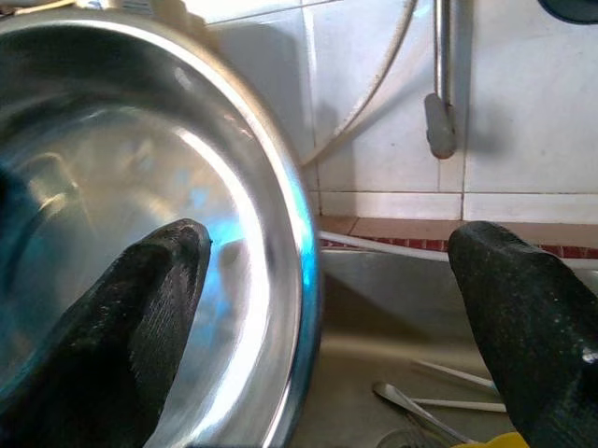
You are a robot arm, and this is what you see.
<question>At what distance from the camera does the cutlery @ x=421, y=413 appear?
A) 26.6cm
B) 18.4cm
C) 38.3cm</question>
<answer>C) 38.3cm</answer>
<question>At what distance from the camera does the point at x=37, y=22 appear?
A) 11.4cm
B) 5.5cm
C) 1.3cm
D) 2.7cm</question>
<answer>A) 11.4cm</answer>
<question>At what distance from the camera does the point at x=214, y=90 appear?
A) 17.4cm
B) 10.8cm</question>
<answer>B) 10.8cm</answer>
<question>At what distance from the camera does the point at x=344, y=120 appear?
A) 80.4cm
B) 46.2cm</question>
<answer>B) 46.2cm</answer>
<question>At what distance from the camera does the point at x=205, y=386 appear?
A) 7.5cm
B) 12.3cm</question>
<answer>B) 12.3cm</answer>
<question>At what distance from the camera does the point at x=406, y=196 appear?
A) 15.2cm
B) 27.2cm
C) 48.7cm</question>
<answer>C) 48.7cm</answer>
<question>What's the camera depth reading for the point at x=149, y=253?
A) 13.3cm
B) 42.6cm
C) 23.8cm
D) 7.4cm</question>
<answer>D) 7.4cm</answer>
